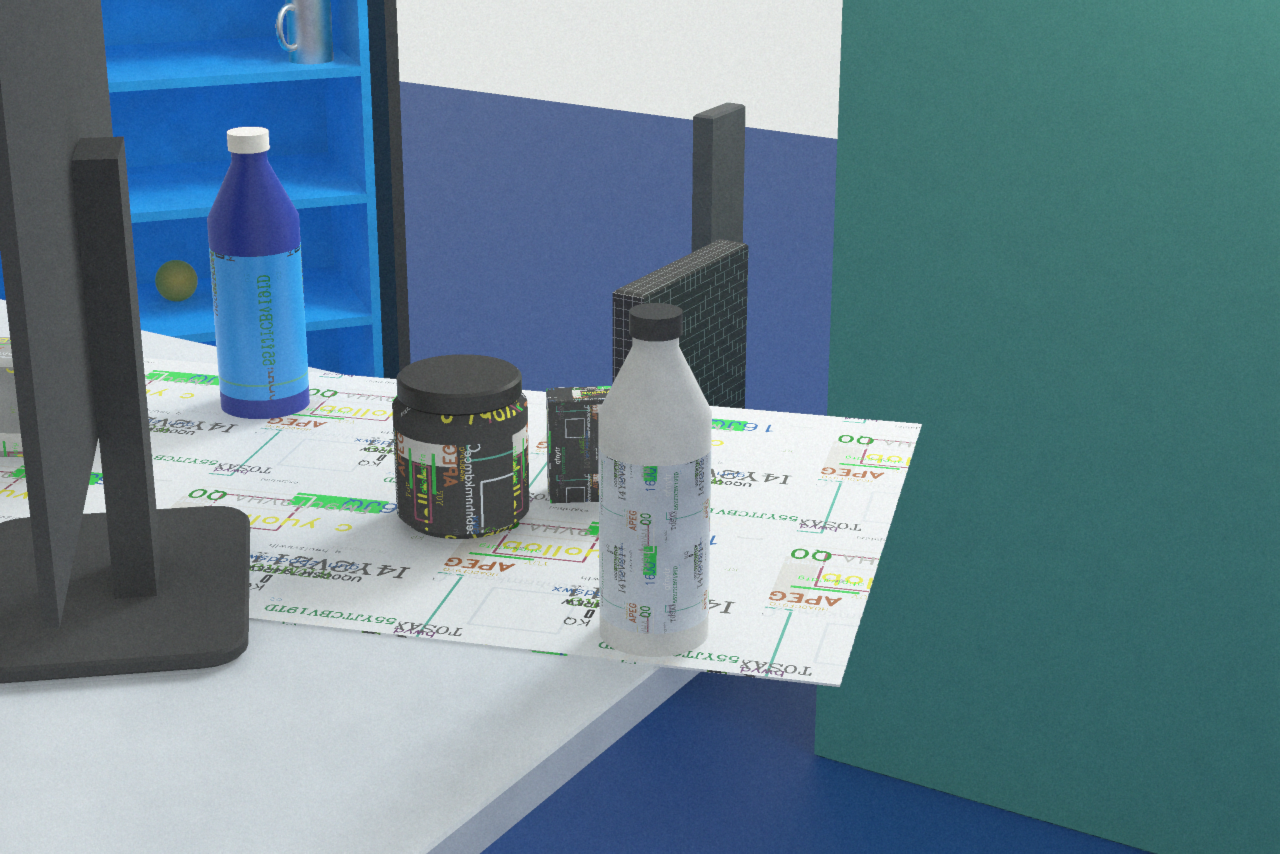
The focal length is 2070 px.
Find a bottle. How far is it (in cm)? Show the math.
Pixel: (257, 286)
Edges: (246, 127), (266, 418)
Apparent span = √((266 - 246)² + (418 - 127)²) = 292 px
Actual span ≈ 21.9 cm
Depth = focal length × actual span / apparent span = 2070 × 21.9 / 292 = 155.2 cm
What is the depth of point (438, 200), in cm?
552.2
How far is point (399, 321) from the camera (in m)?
3.557
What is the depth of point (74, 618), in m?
1.226
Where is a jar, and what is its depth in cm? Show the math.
Pixel: (461, 446)
Edges: (458, 354), (462, 538)
Apparent span = √((462 - 458)² + (538 - 354)²) = 184 px
Actual span ≈ 12.4 cm
Depth = focal length × actual span / apparent span = 2070 × 12.4 / 184 = 139.5 cm
